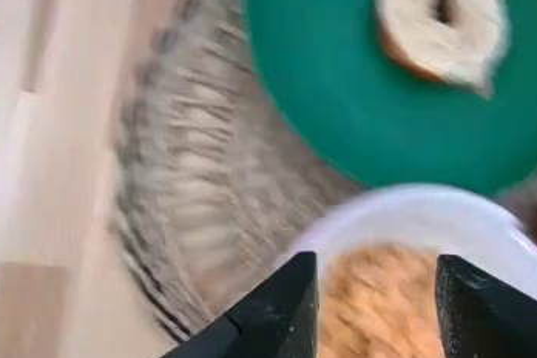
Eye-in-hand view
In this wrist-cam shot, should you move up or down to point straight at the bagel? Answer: up
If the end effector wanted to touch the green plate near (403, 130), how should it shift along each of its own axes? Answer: right by 0.038 meters; down by 0.028 meters; forward by 0.243 meters
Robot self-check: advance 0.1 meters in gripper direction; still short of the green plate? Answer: yes
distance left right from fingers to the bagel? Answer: right by 0.063 meters
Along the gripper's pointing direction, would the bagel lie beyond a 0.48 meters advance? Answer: no
